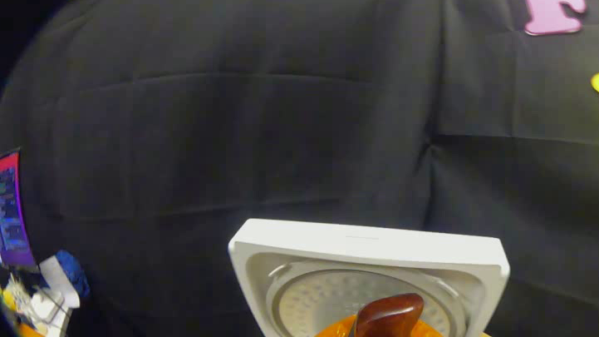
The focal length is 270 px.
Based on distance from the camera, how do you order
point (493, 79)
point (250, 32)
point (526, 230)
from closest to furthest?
point (526, 230) → point (493, 79) → point (250, 32)

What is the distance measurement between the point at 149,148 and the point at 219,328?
80.0cm

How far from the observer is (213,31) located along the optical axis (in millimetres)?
764

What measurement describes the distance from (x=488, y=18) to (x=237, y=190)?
3.347 feet

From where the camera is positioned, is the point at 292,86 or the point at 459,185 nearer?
the point at 459,185

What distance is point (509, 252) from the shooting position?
48.8cm

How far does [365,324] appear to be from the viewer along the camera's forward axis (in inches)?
3.41

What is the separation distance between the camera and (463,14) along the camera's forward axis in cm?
63.6

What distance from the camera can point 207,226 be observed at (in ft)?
2.78

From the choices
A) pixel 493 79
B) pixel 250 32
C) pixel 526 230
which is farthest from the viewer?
pixel 250 32

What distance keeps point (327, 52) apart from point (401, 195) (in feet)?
1.98

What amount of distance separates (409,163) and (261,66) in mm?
598

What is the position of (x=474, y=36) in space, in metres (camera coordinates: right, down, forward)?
(0.486, -0.494, 0.607)

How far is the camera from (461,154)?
647 mm

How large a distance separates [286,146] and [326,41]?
43.9 cm

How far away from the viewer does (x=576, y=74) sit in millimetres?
341

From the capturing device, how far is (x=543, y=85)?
0.43 meters

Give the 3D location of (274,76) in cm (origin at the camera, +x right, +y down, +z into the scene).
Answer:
(-9.8, -34.4, 84.8)

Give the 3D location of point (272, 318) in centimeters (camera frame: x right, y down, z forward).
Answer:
(-3.5, 15.7, 22.0)

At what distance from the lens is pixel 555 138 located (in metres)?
0.41

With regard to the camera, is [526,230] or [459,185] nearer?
[526,230]

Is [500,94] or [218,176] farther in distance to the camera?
[218,176]

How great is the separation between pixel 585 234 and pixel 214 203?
1.04m
